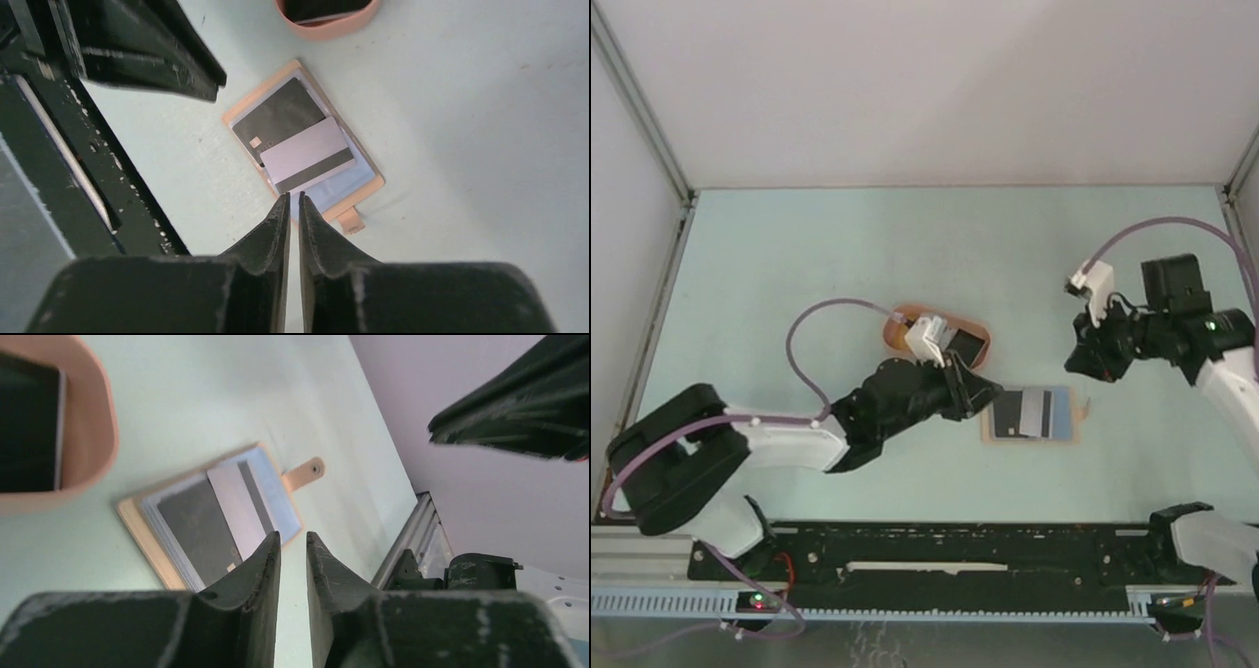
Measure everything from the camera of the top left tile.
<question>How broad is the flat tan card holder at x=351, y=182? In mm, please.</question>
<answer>The flat tan card holder at x=351, y=182: about 101 mm.</answer>
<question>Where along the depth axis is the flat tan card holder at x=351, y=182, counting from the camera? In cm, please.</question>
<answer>Somewhere near 30.1 cm.</answer>
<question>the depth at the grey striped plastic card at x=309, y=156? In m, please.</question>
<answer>0.306 m from the camera.</answer>
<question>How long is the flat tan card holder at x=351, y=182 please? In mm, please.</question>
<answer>Somewhere around 183 mm.</answer>
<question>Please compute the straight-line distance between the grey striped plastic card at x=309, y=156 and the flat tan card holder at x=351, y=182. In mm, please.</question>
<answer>Approximately 49 mm.</answer>
